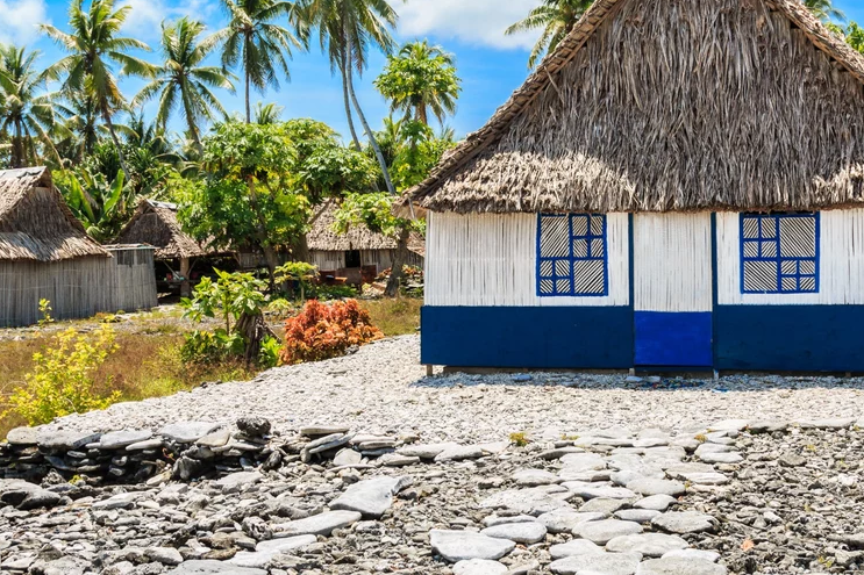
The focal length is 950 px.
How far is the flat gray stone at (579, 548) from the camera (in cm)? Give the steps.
Opposite edges: (550, 555), (601, 546)
True span ≈ 32.4 cm
Apparent span = √((601 - 550)² + (555 - 546)²) = 52 px
Depth = focal length × true span / apparent span = 950 × 32.4 / 52 = 591.9 cm
